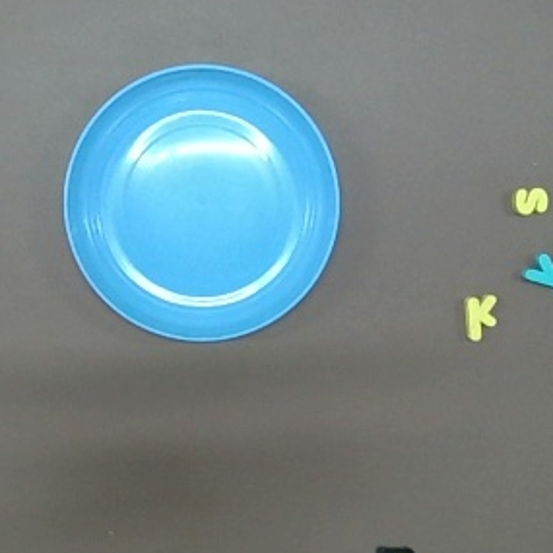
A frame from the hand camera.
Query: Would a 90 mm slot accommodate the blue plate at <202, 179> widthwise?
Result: no
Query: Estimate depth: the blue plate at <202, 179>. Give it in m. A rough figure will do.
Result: That's 0.55 m.
